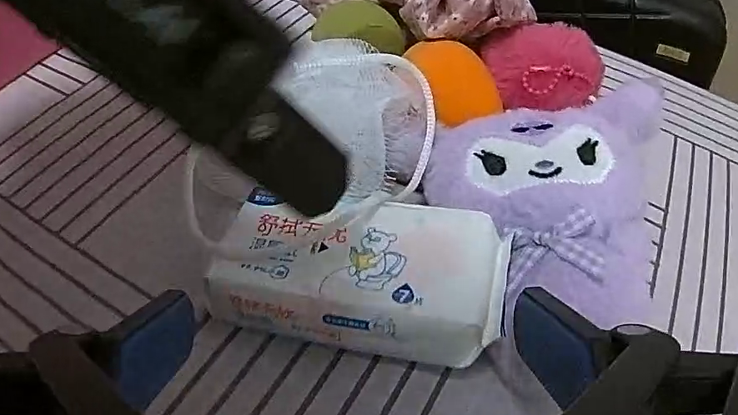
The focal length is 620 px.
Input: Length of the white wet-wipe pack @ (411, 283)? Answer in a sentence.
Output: The maximum extent of the white wet-wipe pack @ (411, 283) is roughly 8.0 cm.
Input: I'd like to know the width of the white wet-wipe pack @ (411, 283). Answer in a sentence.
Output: For the white wet-wipe pack @ (411, 283), the width is 3.7 cm.
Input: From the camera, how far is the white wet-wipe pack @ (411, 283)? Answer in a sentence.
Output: The white wet-wipe pack @ (411, 283) has a depth from the camera of 15.7 cm.
